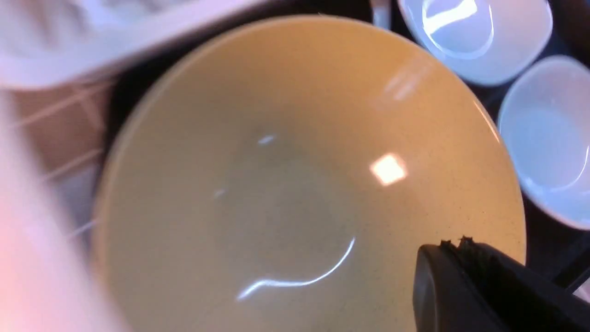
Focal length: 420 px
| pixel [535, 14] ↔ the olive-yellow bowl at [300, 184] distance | 241mm |
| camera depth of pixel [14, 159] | 243mm |
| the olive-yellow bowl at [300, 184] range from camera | 290mm |
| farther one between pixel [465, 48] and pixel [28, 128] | pixel [465, 48] |
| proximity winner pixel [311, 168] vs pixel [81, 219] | pixel [81, 219] |
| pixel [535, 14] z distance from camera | 340mm |
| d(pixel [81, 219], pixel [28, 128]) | 64mm |
